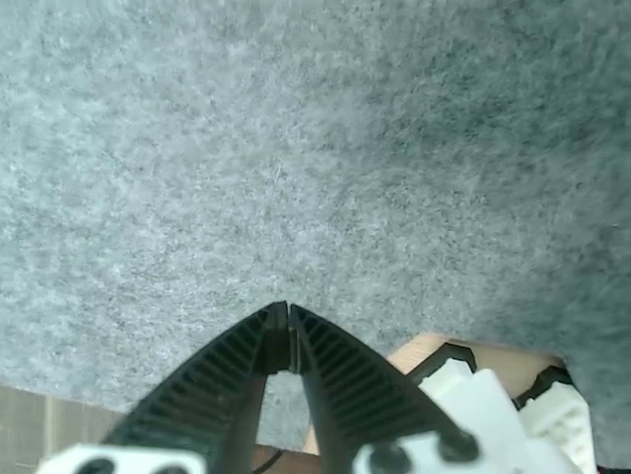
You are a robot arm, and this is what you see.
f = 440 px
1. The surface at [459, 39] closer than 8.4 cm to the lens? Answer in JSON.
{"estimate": false}
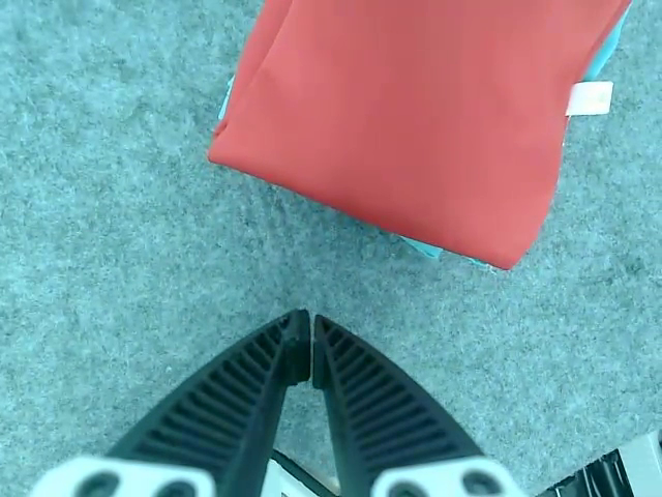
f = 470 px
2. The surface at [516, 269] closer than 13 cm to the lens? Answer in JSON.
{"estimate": false}
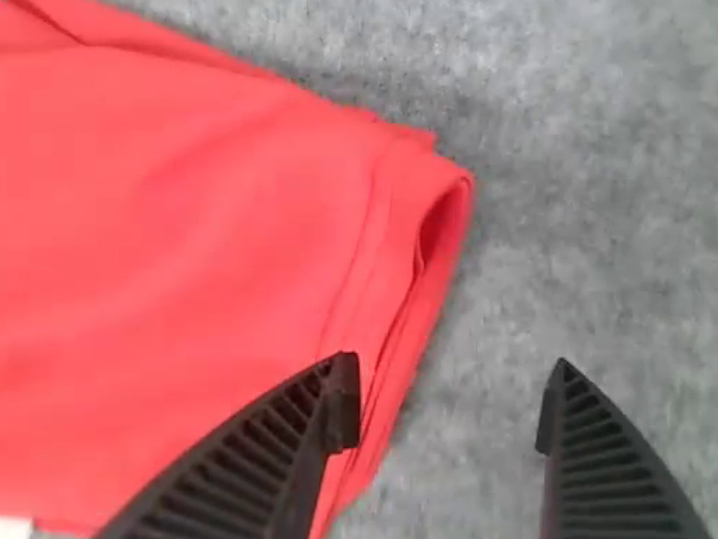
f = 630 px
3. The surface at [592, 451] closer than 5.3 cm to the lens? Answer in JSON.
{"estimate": false}
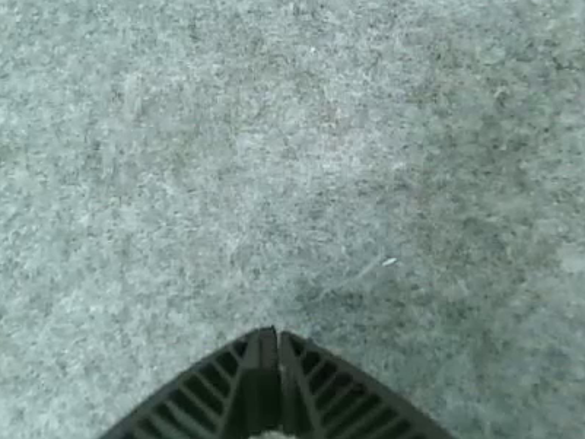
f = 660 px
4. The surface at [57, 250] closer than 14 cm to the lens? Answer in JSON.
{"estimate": false}
